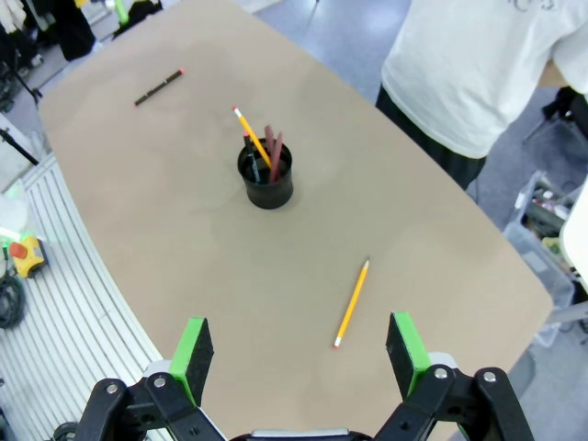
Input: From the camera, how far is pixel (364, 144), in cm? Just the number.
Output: 61
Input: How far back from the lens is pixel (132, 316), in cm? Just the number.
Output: 65
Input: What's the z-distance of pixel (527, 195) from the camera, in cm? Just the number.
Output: 137
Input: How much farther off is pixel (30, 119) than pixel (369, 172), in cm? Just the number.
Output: 116
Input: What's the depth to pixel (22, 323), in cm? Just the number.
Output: 64
